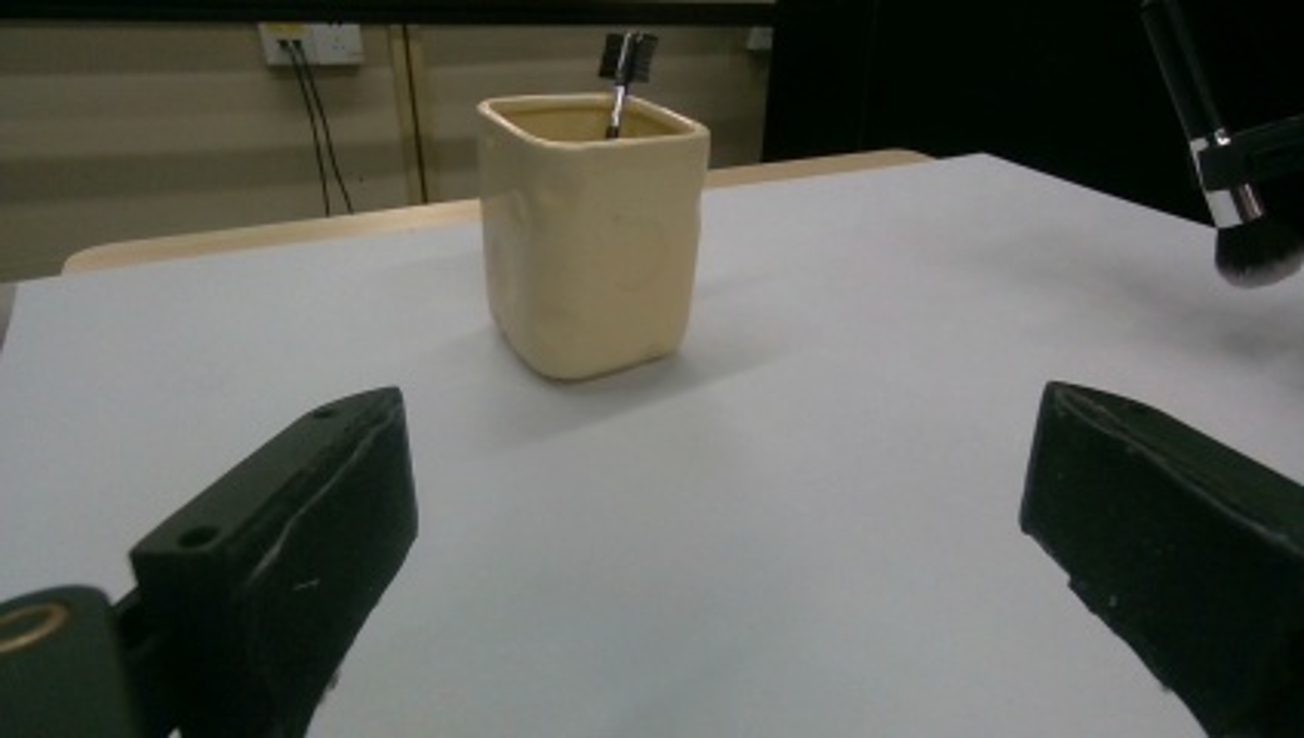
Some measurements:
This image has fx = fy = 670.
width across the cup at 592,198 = 95 mm
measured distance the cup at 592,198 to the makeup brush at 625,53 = 105 mm
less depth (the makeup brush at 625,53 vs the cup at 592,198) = The cup
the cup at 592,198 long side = 135 mm
